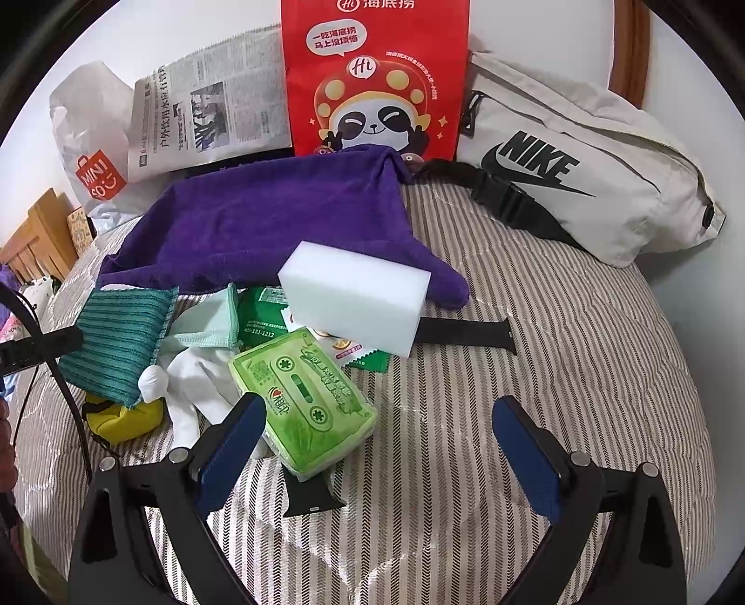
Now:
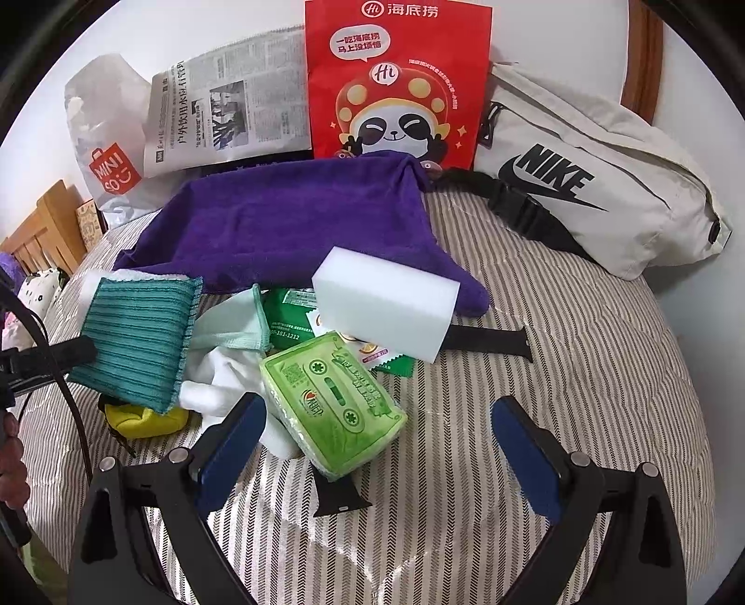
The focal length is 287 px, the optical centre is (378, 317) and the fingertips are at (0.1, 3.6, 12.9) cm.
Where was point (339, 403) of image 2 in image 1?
[306, 400]
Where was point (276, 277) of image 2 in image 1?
[252, 275]
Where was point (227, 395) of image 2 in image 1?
[199, 394]
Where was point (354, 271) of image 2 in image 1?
[322, 265]
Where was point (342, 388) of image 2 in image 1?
[309, 384]
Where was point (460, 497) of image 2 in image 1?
[438, 497]
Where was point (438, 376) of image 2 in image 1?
[415, 371]
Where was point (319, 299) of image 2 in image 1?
[287, 295]
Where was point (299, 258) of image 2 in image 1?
[273, 255]
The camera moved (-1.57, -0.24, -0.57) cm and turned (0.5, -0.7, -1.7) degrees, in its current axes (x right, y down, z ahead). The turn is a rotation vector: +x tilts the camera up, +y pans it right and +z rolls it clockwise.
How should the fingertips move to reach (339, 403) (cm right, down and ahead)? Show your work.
Same point in image 1: (306, 400)
Lens distortion: too large to triangulate
Estimated depth ~ 14.1 cm
Right of the camera ~ -2.0 cm
Down from the camera ~ 4.4 cm
Offset = (right, down, depth) - fingertips = (-2.0, 4.4, 14.1) - (0.1, 3.6, 12.9) = (-2.1, 0.8, 1.2) cm
If I closed now, would that point be between the fingertips? maybe
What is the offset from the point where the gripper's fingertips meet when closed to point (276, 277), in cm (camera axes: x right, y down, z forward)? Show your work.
Same point in image 1: (252, 275)
Lens distortion: too large to triangulate
Estimated depth ~ 21.8 cm
Right of the camera ~ -8.2 cm
Down from the camera ~ -3.2 cm
Offset = (right, down, depth) - fingertips = (-8.2, -3.2, 21.8) - (0.1, 3.6, 12.9) = (-8.3, -6.8, 8.9) cm
If I closed now, would that point be between the fingertips? no
